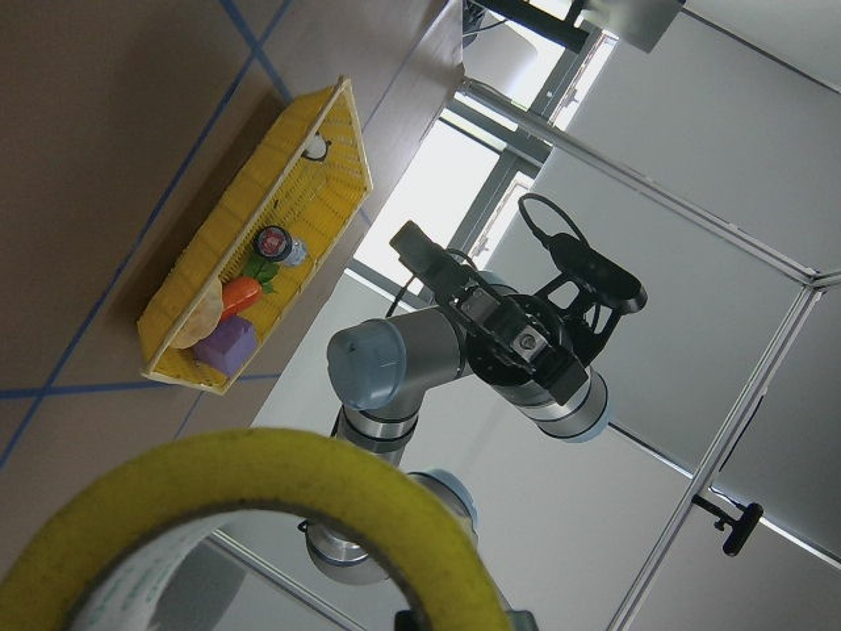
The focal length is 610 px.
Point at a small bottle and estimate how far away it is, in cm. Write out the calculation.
Pixel: (276, 243)
Opposite edges: (256, 234), (303, 258)
Size in the image = √((303 − 256)² + (258 − 234)²) = 53 px
True size ≈ 7.9 cm
Distance from the camera = focal length × true size / size in the image = 610 × 7.9 / 53 = 90.9 cm
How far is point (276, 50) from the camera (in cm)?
64.7
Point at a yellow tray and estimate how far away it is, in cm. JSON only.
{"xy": [310, 197], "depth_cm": 93.4}
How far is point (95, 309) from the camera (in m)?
0.614
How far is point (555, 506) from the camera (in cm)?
244.0
